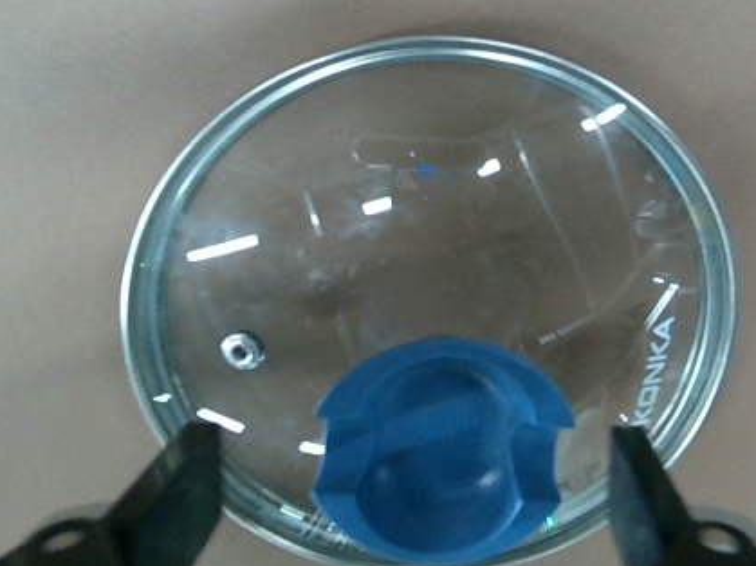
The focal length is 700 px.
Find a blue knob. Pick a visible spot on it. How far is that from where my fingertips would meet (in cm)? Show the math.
Where the fingertips would meet: at (418, 443), depth ≈ 16.4 cm
Blue knob: at (442, 424), depth ≈ 15.1 cm
Ahead = object depth - fingertip depth = 15.1 - 16.4 = -1.3 cm
Right of the fingertips ≈ 0.6 cm
Down from the fingertips ≈ -0.9 cm
Total distance = sqrt(ahead^2 + right^2 + down^2) = sqrt((-1.3)^2 + 0.6^2 + (-0.9)^2) = 1.7 cm
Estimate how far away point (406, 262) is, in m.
0.195
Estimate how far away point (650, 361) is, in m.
0.211
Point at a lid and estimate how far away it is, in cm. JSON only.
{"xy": [403, 190], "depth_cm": 18.8}
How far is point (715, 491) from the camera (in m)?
0.230
